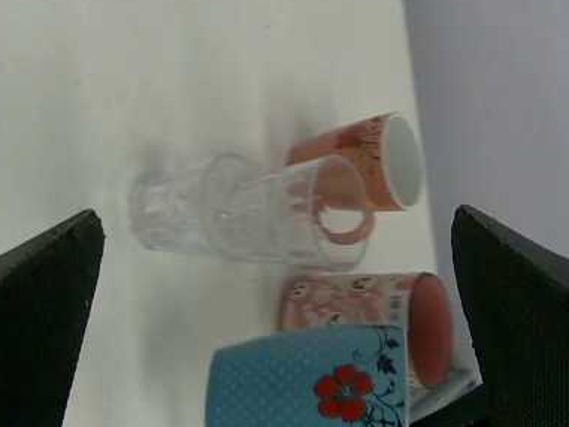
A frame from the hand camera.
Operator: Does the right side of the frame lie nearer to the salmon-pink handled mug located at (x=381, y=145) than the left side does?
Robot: yes
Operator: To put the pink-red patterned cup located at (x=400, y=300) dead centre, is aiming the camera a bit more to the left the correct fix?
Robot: no
